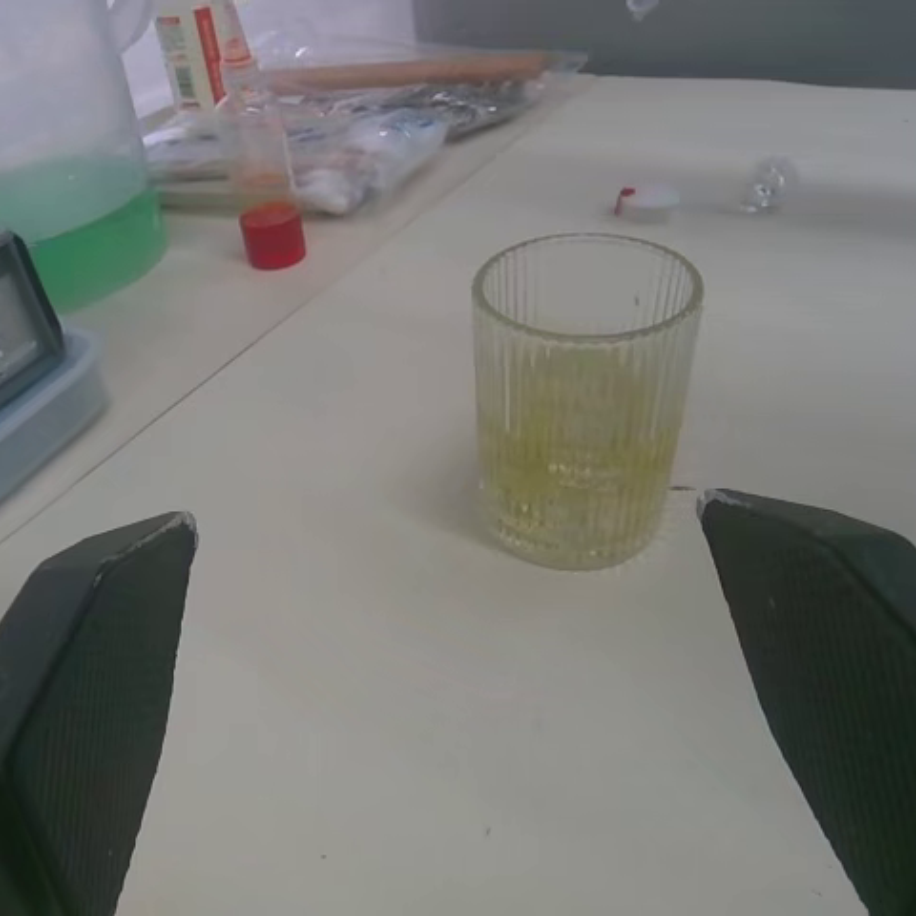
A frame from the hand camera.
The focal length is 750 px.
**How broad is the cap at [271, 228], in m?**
roughly 0.03 meters

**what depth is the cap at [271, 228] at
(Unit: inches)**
Depth: 18 inches.

